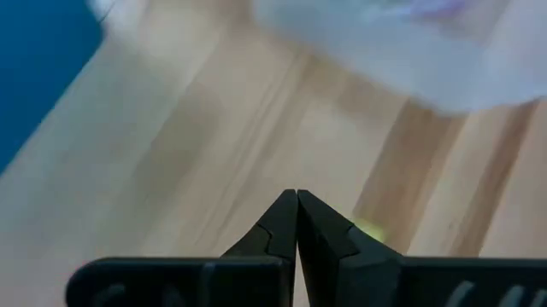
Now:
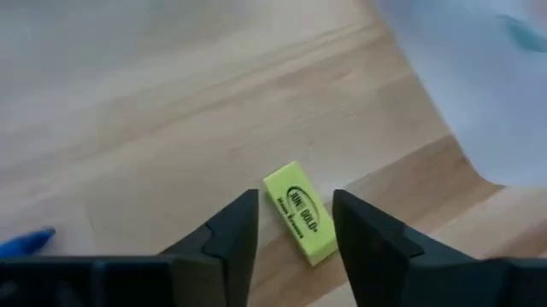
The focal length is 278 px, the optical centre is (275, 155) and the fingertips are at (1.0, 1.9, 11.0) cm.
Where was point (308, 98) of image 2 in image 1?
[291, 151]
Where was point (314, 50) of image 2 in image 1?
[268, 113]
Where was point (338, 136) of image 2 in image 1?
[331, 162]
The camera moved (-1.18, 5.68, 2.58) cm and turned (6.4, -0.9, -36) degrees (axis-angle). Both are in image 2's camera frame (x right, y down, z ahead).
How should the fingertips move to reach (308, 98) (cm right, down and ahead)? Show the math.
Match in image 1: (291, 151)
Lens distortion: small
With the camera's turn undone = (291, 151) rotated by (-6.4, 0.9, 36) degrees = (285, 192)
Shift in y = 192 − 98 = 94 px
Pixels from centre = 192 − 155 = 37 px
Depth = (focal length × move down − pixels from centre × move ahead) ÷ shift = (278 × 5.68 − 37 × 2.58) ÷ 94 = (1579.04 − 95.46) ÷ 94 = 1483.58 ÷ 94 = 15.8 cm
Right of the camera = (x − centre x) × depth ÷ focal length = (308 − 275) × 15.8 ÷ 278 = 1.9 cm
Down from the camera = (y − centre y) × depth ÷ focal length = (98 − 155) × 15.8 ÷ 278 = -3.2 cm
Offset = (right, down, depth) − fingertips = (1.9, -3.2, 15.8) − (1.0, 1.9, 11.0) = (0.9, -5.1, 4.8) cm
Is that point where the fingertips would close? no
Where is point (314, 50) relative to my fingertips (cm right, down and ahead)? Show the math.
Match in image 1: (268, 113)
Lens distortion: small
With the camera's turn undone = (268, 113) rotated by (-6.4, 0.9, 36) degrees = (289, 148)
Shift in y = 148 − 50 = 98 px
Pixels from centre = 148 − 155 = -7 px
Depth = (focal length × move down − pixels from centre × move ahead) ÷ shift = (278 × 5.68 − (-7) × 2.58) ÷ 98 = (1579.04 − (-18.06)) ÷ 98 = 1597.1 ÷ 98 = 16.3 cm
Right of the camera = (x − centre x) × depth ÷ focal length = (314 − 275) × 16.3 ÷ 278 = 2.3 cm
Down from the camera = (y − centre y) × depth ÷ focal length = (50 − 155) × 16.3 ÷ 278 = -6.2 cm
Offset = (right, down, depth) − fingertips = (2.3, -6.2, 16.3) − (1.0, 1.9, 11.0) = (1.3, -8.1, 5.3) cm
Is that point where the fingertips would close? no
